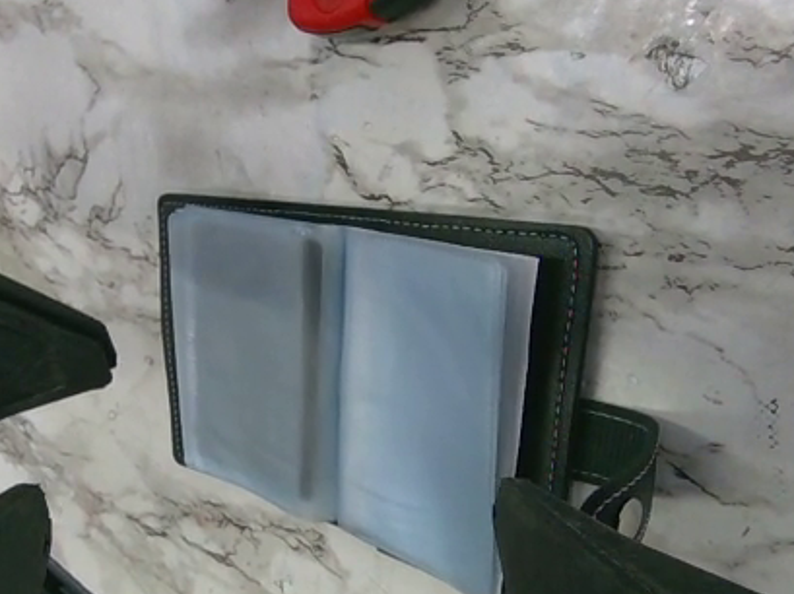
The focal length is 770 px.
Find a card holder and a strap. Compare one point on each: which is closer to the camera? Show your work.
Card holder: at (354, 350), depth ≈ 22.3 cm
Strap: at (612, 437), depth ≈ 18.0 cm
Comparison: 18.0 < 22.3
Answer: strap
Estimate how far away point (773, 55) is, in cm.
14.3
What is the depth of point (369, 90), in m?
0.206
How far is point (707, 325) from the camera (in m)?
0.163
